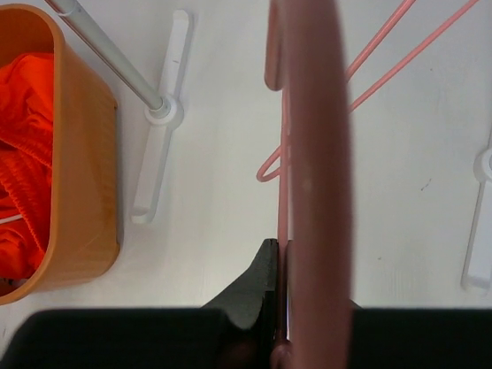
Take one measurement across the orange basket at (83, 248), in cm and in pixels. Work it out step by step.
Actual span ≈ 32.8 cm
Edge pixels: (59, 28), (59, 287)
Span in the image = 287 - 28 = 259 px
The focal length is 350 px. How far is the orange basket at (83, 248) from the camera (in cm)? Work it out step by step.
Distance from the camera = focal length * actual span / span in the image = 350 * 32.8 / 259 = 44.3 cm
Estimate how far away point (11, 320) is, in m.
0.541
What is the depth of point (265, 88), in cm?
57.3
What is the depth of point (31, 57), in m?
0.448
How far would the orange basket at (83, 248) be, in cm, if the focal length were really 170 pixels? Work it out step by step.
Distance from the camera = focal length * actual span / span in the image = 170 * 32.8 / 259 = 21.5 cm
